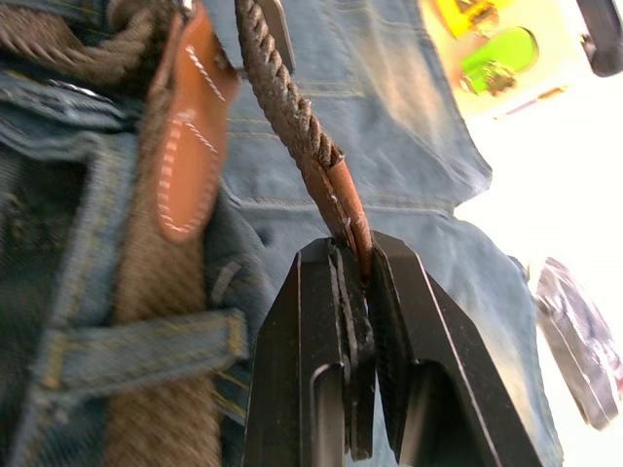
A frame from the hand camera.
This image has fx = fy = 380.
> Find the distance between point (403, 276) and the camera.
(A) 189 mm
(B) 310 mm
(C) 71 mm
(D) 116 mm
C
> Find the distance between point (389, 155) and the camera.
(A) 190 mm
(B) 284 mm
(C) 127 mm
B
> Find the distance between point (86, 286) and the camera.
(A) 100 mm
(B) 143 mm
A
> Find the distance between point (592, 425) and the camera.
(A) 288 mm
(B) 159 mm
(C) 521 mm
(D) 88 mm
C
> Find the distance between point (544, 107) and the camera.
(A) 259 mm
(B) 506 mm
B
